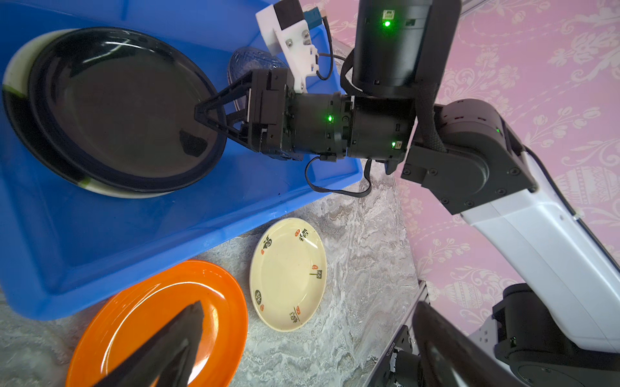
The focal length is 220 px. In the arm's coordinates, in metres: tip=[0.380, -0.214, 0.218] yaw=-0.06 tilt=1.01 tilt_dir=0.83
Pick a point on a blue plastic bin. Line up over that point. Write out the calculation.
Blue plastic bin: pixel (82, 242)
Spot straight below the gripper: (174, 278)
Offset right in the picture ≈ -0.071 m
Offset up in the picture ≈ 0.033 m
Picture right, in the arm's axes = (cos(yaw), sin(yaw)) = (cos(-0.06), sin(-0.06)) = (0.998, -0.060)
Picture up, in the arm's axes = (-sin(yaw), cos(yaw)) = (0.060, 0.998)
Move = offset right × picture right + offset up × picture up = -0.071 × (0.998, -0.060) + 0.033 × (0.060, 0.998) = (-0.069, 0.037) m
Target = tip + move = (0.380, -0.214) + (-0.069, 0.037) = (0.311, -0.177) m
Length of the move = √((-0.069)² + 0.037²) = 0.078 m
Lined up before the move (within 0.02 m)? 0.078 ≥ 0.02, so no
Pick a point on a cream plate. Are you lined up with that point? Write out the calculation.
Cream plate: pixel (289, 262)
Spot straight below the gripper: (174, 278)
Offset right in the picture ≈ 0.167 m
Offset up in the picture ≈ 0.007 m
Picture right, in the arm's axes = (cos(yaw), sin(yaw)) = (cos(-0.06), sin(-0.06)) = (0.998, -0.060)
Picture up, in the arm's axes = (-sin(yaw), cos(yaw)) = (0.060, 0.998)
Move = offset right × picture right + offset up × picture up = 0.167 × (0.998, -0.060) + 0.007 × (0.060, 0.998) = (0.167, -0.003) m
Target = tip + move = (0.380, -0.214) + (0.167, -0.003) = (0.547, -0.217) m
Length of the move = √(0.167² + (-0.003)²) = 0.167 m
Lined up (within 0.02 m)? 0.167 ≥ 0.02, so no
